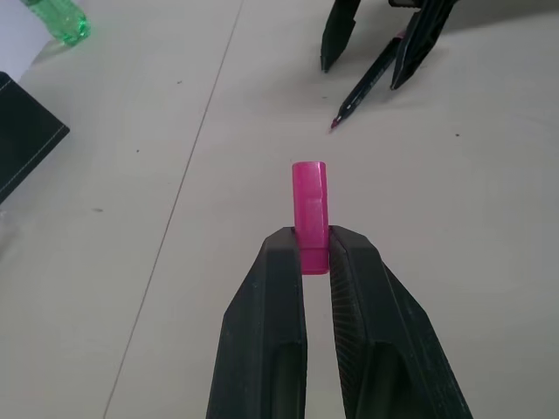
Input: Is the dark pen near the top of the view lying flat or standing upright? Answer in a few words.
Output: Lying flat
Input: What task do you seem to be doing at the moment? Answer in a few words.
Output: Handling a small pink object
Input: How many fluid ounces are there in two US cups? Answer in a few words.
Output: 16 fluid ounces
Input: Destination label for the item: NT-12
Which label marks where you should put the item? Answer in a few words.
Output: NT-12
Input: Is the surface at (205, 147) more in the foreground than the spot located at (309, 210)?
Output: No.
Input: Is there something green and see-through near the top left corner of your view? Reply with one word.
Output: Yes
